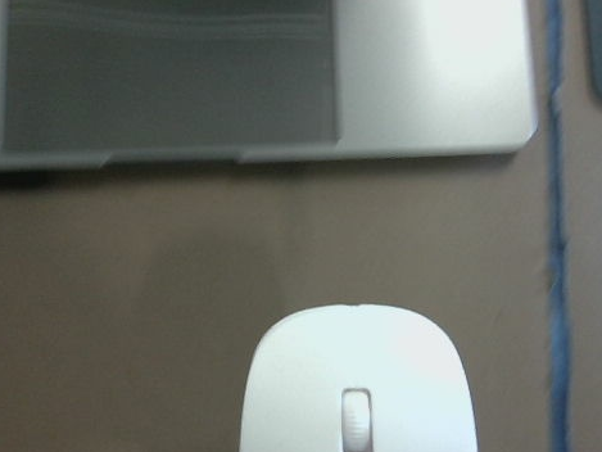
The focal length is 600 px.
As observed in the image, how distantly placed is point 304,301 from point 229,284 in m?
0.03

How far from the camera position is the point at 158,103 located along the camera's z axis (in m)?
0.26

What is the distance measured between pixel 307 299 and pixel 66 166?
114 mm

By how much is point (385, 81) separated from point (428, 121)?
2.5 centimetres

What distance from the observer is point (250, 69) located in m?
0.26

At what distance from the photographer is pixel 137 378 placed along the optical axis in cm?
23.7

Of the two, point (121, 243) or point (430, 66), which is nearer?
point (121, 243)

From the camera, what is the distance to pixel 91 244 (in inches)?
9.70

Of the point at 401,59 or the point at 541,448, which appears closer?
the point at 541,448

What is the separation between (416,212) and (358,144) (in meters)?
0.04

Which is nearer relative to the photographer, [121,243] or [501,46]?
[121,243]

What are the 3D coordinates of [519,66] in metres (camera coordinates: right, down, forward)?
(0.098, -0.072, 0.270)

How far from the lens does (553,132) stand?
268 millimetres

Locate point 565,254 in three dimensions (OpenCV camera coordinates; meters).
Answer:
(0.115, 0.013, 0.257)

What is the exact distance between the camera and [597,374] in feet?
0.81

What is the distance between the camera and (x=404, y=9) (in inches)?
10.69

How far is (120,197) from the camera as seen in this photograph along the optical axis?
0.25m

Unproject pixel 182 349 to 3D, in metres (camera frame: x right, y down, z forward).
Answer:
(-0.048, 0.050, 0.240)

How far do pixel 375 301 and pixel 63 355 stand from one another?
128 mm

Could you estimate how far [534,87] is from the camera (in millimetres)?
272

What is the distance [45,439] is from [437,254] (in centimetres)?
17.5
